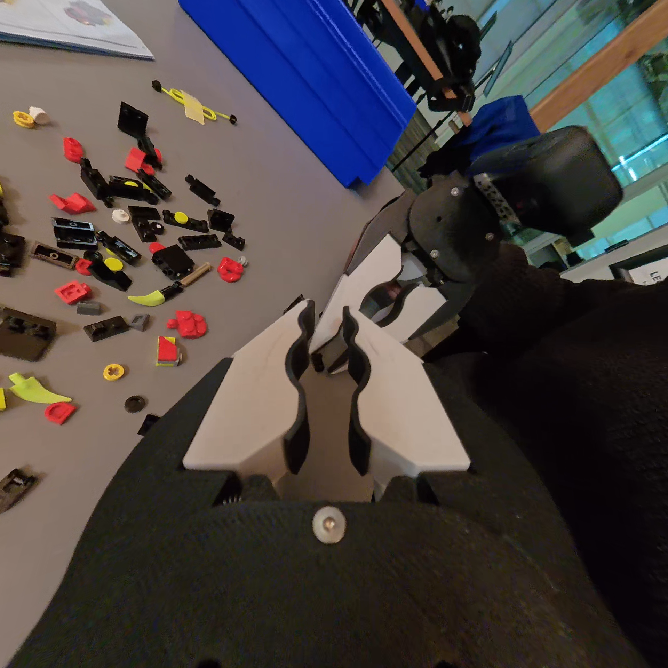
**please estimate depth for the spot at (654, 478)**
14.8cm

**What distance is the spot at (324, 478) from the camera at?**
18.5cm

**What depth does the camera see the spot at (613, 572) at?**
14.2cm

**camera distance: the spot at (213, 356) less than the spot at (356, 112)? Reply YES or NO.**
YES

